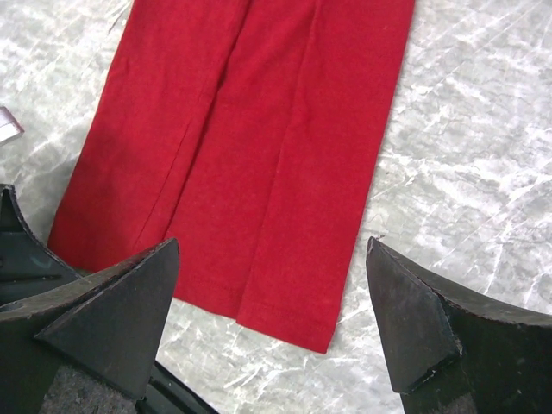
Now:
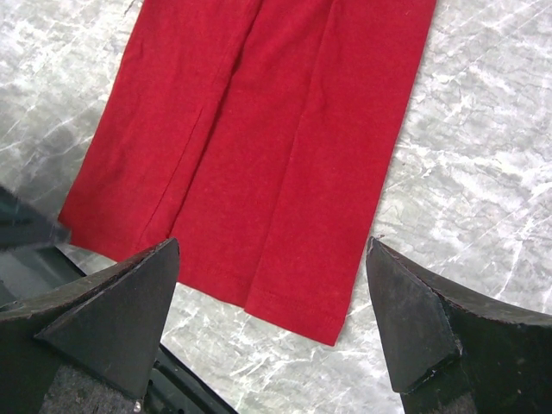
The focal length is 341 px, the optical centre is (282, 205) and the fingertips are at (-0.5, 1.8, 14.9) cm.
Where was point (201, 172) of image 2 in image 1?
[189, 186]
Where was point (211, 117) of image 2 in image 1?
[198, 132]
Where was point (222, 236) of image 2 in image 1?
[211, 249]
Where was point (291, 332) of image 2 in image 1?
[283, 342]
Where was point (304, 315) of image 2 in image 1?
[295, 324]
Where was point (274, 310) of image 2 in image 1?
[266, 321]
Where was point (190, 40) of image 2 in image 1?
[175, 56]
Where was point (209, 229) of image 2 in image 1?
[198, 242]
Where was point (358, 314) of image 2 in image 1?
[348, 321]
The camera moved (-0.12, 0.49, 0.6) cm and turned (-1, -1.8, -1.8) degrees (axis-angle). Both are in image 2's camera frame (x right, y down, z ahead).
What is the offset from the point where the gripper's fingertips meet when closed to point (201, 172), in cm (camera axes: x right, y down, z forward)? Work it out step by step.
In image 1: (189, 186)
Lens distortion: small
Without the rotation = (189, 186) rotated by (1, 1.8, 1.8) degrees = (201, 177)
Parallax in y = 177 - 172 = 5 px, too small to triangulate
Depth ≈ 32.5 cm
Right of the camera = (x - centre x) · depth / focal length = (201 - 282) · 32.5 / 341 = -7.7 cm
Down from the camera = (y - centre y) · depth / focal length = (172 - 205) · 32.5 / 341 = -3.1 cm
Offset = (right, down, depth) - fingertips = (-7.7, -3.1, 32.5) - (-0.5, 1.8, 14.9) = (-7.2, -4.9, 17.6) cm
Between the fingers? no
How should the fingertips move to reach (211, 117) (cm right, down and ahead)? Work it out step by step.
In image 1: (198, 132)
Lens distortion: small
Without the rotation = (198, 132) rotated by (1, 1.8, 1.8) degrees = (211, 124)
Parallax in y = 124 - 117 = 7 px, too small to triangulate
Depth ≈ 32.3 cm
Right of the camera = (x - centre x) · depth / focal length = (211 - 282) · 32.3 / 341 = -6.7 cm
Down from the camera = (y - centre y) · depth / focal length = (117 - 205) · 32.3 / 341 = -8.3 cm
Offset = (right, down, depth) - fingertips = (-6.7, -8.3, 32.3) - (-0.5, 1.8, 14.9) = (-6.2, -10.1, 17.4) cm
Between the fingers? no
